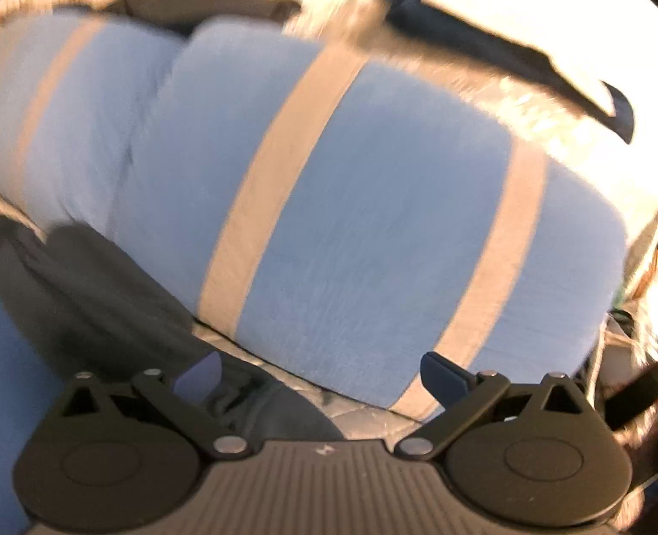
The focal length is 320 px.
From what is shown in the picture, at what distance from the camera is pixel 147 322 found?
0.229m

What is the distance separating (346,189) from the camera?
0.828ft

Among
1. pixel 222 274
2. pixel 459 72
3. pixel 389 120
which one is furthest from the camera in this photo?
pixel 459 72

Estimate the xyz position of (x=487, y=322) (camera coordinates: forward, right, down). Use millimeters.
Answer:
(257, 143, 48)

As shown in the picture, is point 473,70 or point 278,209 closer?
point 278,209

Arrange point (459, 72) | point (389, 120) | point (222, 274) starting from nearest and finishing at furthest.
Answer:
point (389, 120) < point (222, 274) < point (459, 72)

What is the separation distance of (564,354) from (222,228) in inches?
14.34

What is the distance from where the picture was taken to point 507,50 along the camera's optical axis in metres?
0.263

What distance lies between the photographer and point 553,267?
0.244 meters

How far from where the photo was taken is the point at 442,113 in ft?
0.805

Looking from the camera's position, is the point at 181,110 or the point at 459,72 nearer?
the point at 181,110

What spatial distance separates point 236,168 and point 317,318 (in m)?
0.149

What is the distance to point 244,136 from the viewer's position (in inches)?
10.05

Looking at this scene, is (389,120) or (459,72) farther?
(459,72)

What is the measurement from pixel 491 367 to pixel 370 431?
0.132 metres

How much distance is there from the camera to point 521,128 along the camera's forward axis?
0.322 meters

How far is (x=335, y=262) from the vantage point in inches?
10.31

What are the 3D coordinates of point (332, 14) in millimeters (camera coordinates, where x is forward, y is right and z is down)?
(316, 6, -331)

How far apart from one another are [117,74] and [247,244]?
28.6cm

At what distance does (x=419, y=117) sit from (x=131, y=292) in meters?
0.305

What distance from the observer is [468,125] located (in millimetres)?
245

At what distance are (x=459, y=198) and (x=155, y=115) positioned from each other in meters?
0.305

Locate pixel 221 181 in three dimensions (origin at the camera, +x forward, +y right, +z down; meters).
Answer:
(0.262, -0.094, -0.077)
